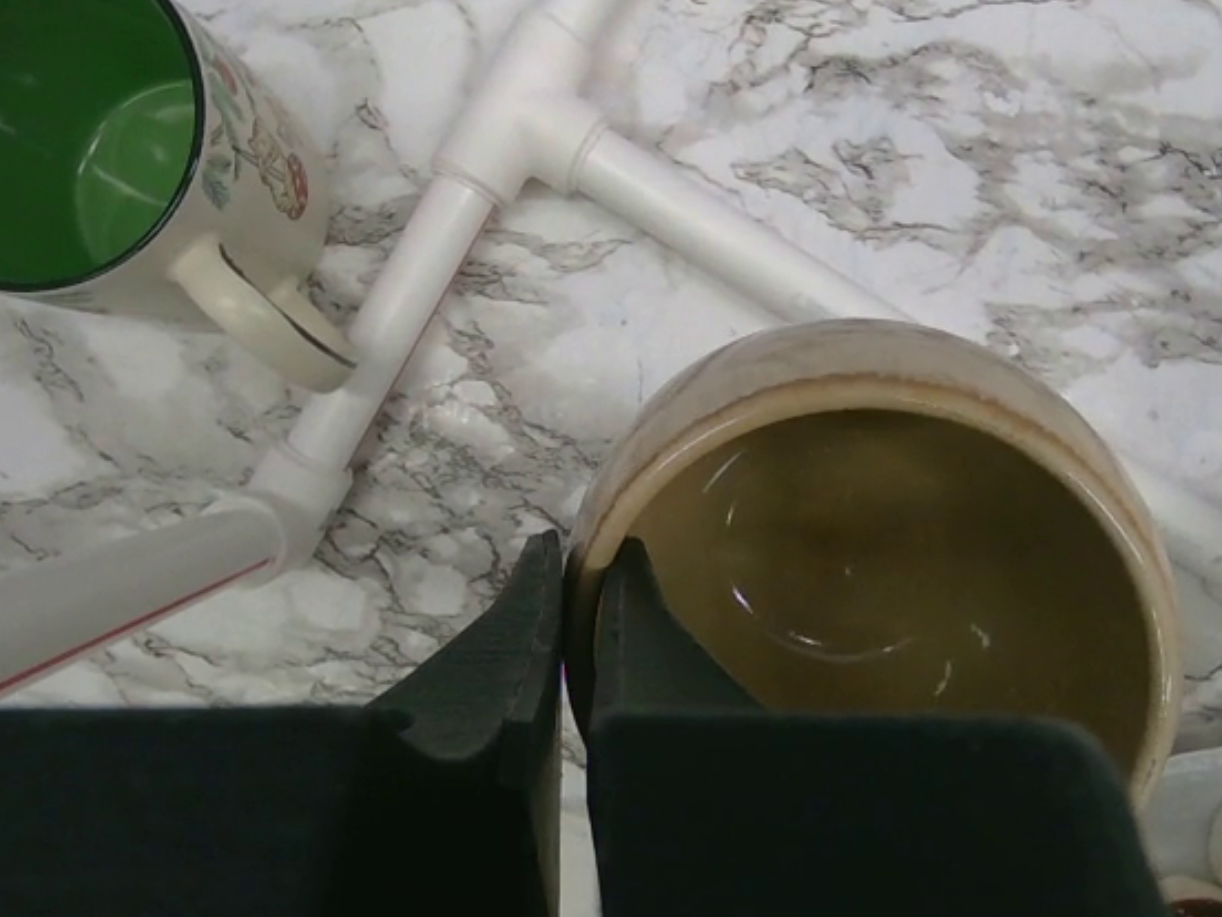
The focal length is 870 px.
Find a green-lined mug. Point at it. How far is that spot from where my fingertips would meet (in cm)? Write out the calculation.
Where the fingertips would meet: pixel (594, 555), depth ≈ 14.9 cm
Green-lined mug: pixel (111, 167), depth ≈ 32.9 cm
Ahead = object depth − fingertip depth = 32.9 − 14.9 = 18.0 cm
Right of the fingertips ≈ -19.3 cm
Down from the fingertips ≈ -12.5 cm
Distance = √(ahead² + right² + down²) = √(18.0² + (-19.3)² + (-12.5)²) = 29.2 cm
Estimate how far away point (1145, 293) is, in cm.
35.3
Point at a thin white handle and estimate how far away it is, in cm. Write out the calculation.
Position in the image: (280, 324)
Opposite edges: (188, 248), (347, 376)
Span in pixels = √((347 − 188)² + (376 − 248)²) = 204 px
Real span ≈ 6.0 cm
Depth = focal length × real span ÷ span in pixels = 870 × 6.0 ÷ 204 = 25.6 cm
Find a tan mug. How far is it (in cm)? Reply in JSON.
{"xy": [884, 523], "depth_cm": 18.1}
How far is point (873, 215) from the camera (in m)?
0.351
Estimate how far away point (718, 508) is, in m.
0.181
